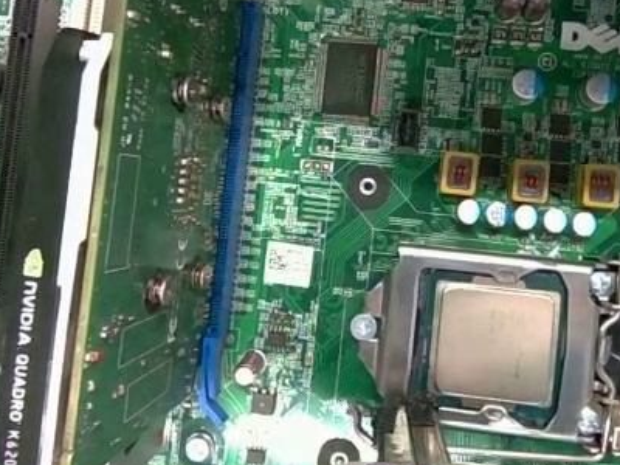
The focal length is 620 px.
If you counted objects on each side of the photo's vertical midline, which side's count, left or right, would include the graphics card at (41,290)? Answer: left
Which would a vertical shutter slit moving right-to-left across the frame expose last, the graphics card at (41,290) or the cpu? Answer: the graphics card
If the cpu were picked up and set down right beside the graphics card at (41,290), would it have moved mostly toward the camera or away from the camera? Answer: toward the camera
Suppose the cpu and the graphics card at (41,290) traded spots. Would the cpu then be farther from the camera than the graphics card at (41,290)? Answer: no
